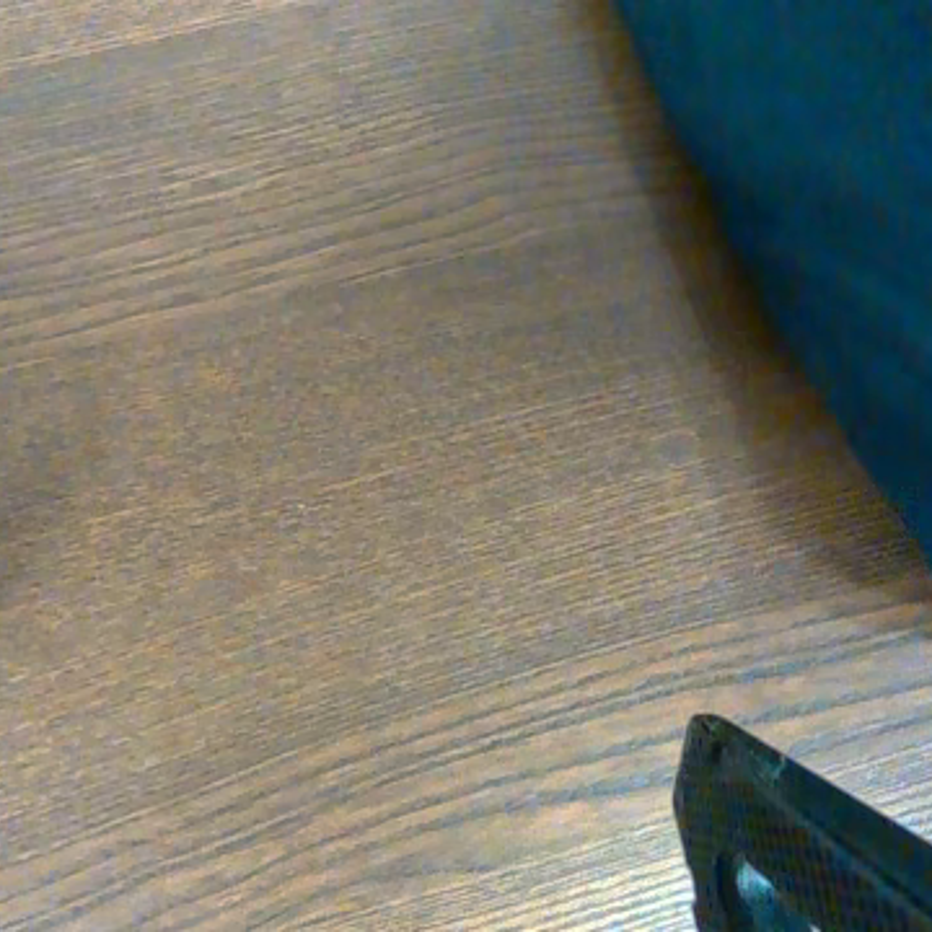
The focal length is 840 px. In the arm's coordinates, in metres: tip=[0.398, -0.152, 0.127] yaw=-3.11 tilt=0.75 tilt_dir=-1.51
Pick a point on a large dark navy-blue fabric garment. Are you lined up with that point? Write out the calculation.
Large dark navy-blue fabric garment: pixel (922, 138)
Where the gripper would land if lowered vertically: (346, 742)
Gap right in the picture: about 0.142 m
Gap up in the picture: about 0.145 m
Picture right, in the arm's axes = (cos(yaw), sin(yaw)) = (cos(-3.11), sin(-3.11)) = (-1.000, -0.032)
Picture up, in the arm's axes = (-sin(yaw), cos(yaw)) = (0.032, -1.000)
Move = gap right * picture right + gap up * picture up = 0.142 * (-1.000, -0.032) + 0.145 * (0.032, -1.000) = (-0.137, -0.150) m
New position = tip + move = (0.398, -0.152) + (-0.137, -0.150) = (0.261, -0.302) m
Length of the move = sqrt((-0.137)^2 + (-0.150)^2) = 0.203 m
Lined up (within 0.02 m)? 0.203 >= 0.02, so no
